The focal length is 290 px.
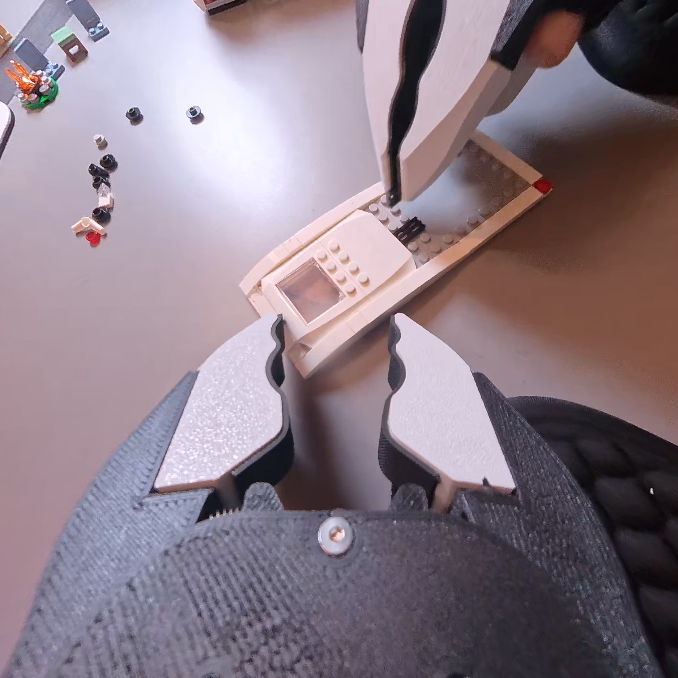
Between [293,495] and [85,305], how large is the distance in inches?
6.58

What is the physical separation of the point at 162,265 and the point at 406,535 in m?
0.191

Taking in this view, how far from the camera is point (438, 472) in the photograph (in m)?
0.064

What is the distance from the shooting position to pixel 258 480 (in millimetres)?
69

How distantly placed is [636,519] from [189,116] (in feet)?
1.046

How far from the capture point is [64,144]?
217 mm

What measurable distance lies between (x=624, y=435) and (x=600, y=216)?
0.111 m

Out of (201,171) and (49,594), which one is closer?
(49,594)

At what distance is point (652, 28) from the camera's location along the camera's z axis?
6.09 inches

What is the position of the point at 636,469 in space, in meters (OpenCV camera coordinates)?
(0.104, 0.045, 0.103)

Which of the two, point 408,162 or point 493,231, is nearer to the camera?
point 408,162

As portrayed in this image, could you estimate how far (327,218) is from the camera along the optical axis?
0.520ft

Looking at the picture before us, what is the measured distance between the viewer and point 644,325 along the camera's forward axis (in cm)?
13.3

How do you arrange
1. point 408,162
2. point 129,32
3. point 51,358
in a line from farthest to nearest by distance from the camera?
point 129,32 > point 51,358 > point 408,162

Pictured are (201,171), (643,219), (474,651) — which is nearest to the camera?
(474,651)

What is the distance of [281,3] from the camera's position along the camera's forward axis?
229mm

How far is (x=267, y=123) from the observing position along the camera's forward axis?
197mm

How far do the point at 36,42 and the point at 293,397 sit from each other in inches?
16.05

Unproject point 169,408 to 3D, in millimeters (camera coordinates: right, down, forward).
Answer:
(-46, 18, 78)

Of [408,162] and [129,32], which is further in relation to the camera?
[129,32]

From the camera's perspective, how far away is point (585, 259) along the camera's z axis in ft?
0.474

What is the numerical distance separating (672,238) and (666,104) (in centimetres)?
8.6

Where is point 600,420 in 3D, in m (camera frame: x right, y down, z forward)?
(0.098, 0.030, 0.111)
